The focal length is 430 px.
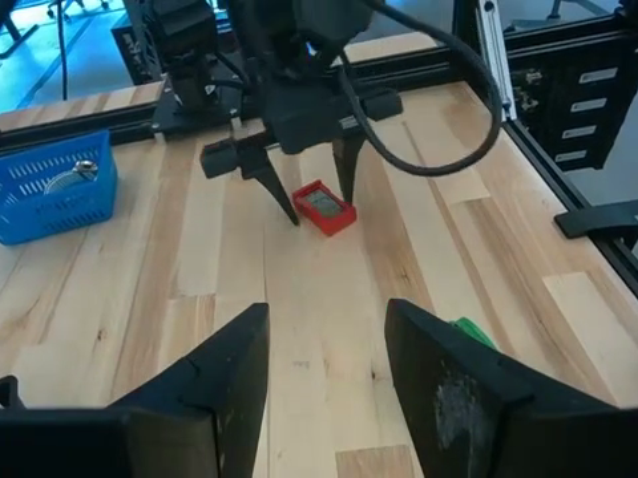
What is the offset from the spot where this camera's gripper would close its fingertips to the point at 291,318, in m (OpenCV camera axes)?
(-0.026, 0.044, 0.239)

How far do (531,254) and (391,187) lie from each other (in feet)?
0.478

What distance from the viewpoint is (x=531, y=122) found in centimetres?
63.7

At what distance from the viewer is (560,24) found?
593mm

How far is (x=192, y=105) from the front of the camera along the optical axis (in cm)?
57.1

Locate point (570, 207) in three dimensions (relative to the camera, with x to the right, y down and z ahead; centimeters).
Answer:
(22.3, -2.8, 39.5)

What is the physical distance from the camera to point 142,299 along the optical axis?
1.254 ft

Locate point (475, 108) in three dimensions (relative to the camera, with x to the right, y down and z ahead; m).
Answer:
(0.188, -0.158, 0.532)

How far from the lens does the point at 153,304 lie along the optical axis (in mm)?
376

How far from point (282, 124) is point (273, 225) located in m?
0.139

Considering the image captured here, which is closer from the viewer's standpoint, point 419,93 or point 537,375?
point 537,375

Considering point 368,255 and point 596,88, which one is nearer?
point 368,255

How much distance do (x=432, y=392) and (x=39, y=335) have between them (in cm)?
39.9

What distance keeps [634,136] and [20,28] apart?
16.362 feet

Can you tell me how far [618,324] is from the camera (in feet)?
1.022

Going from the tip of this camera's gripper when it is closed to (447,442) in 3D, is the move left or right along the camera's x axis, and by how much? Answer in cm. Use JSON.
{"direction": "right", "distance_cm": 1.9}

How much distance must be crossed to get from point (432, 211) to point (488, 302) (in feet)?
0.361

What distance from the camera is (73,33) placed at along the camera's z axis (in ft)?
12.198

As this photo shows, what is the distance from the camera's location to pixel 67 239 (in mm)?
457

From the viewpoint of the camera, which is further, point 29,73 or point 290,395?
point 29,73

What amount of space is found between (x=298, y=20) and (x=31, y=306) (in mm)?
353

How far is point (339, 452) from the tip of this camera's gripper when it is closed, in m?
0.199

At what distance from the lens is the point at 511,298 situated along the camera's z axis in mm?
337

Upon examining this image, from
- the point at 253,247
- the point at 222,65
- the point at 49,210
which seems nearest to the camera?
the point at 253,247

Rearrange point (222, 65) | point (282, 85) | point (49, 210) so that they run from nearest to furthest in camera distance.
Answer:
point (282, 85) → point (49, 210) → point (222, 65)

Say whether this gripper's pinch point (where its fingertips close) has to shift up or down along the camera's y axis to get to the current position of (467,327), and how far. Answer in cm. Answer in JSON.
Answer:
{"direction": "down", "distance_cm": 3.6}

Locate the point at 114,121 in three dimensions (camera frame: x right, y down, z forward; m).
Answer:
(-0.309, -0.178, 0.632)
